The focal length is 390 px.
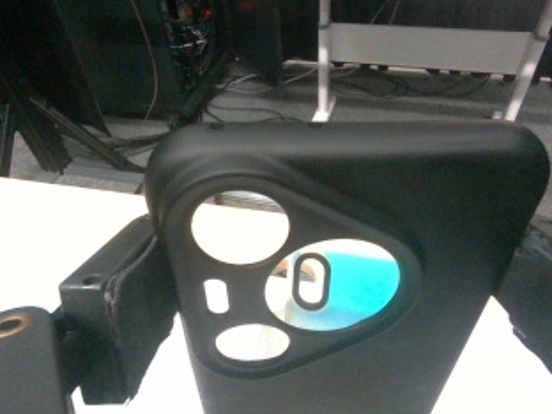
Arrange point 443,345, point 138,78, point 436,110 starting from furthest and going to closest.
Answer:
1. point 436,110
2. point 138,78
3. point 443,345

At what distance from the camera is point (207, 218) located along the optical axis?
42.8 centimetres

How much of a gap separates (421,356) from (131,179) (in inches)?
59.41

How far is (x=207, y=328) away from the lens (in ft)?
0.28

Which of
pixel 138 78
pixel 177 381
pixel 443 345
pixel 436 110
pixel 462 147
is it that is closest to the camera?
pixel 462 147

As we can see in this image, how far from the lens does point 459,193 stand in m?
0.07

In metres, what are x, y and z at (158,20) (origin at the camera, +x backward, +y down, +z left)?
(-1.305, -0.624, 0.392)

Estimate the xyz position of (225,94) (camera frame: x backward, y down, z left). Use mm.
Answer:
(-1871, -542, 241)

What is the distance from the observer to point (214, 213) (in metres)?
0.44

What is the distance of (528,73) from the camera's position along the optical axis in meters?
1.28

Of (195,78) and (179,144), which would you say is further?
(195,78)

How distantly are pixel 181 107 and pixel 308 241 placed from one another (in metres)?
1.62

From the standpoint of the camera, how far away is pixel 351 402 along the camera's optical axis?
0.10 metres

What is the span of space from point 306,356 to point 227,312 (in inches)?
0.90

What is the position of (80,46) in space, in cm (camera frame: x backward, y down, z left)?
(-137.1, -55.7, 67.8)

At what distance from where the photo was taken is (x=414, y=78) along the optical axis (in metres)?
1.88

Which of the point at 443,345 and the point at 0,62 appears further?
the point at 0,62

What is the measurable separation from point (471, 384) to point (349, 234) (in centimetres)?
27.9

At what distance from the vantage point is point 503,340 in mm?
301

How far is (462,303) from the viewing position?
8.5 centimetres

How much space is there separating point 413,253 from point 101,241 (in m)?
0.39

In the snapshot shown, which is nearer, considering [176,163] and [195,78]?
[176,163]

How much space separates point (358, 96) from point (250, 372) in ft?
6.02
